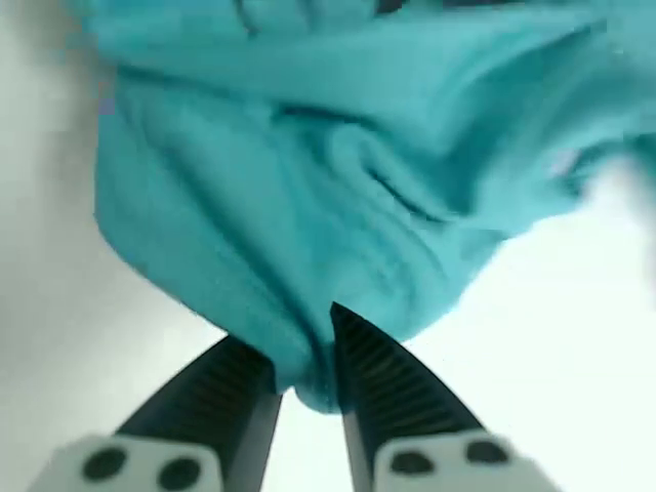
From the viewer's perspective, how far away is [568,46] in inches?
6.55

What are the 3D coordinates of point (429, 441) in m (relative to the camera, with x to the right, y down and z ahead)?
(0.015, 0.033, 0.078)

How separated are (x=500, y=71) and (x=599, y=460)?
177 millimetres

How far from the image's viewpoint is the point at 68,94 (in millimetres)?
157

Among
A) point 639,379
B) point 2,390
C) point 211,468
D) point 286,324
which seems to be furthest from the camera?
point 639,379

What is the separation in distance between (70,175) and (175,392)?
4.17 inches

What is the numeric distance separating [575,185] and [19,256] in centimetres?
20.6

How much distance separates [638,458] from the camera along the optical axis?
21.3 centimetres

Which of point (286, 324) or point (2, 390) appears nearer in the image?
point (286, 324)

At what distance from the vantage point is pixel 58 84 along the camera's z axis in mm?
156

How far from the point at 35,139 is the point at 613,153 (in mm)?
209

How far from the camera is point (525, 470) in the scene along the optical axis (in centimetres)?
7.1

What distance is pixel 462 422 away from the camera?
0.086m

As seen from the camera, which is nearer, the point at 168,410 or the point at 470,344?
the point at 168,410

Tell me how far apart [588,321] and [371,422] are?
0.150 metres

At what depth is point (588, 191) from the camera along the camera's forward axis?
0.600ft

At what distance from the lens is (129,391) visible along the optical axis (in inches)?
7.02

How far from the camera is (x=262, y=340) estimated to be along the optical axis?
11.5 cm

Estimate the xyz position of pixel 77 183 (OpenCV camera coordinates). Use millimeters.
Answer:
(-92, -22, 163)

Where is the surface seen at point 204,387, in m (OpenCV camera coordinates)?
(-0.028, 0.030, 0.097)

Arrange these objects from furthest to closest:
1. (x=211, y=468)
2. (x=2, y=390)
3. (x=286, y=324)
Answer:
(x=2, y=390) > (x=286, y=324) > (x=211, y=468)
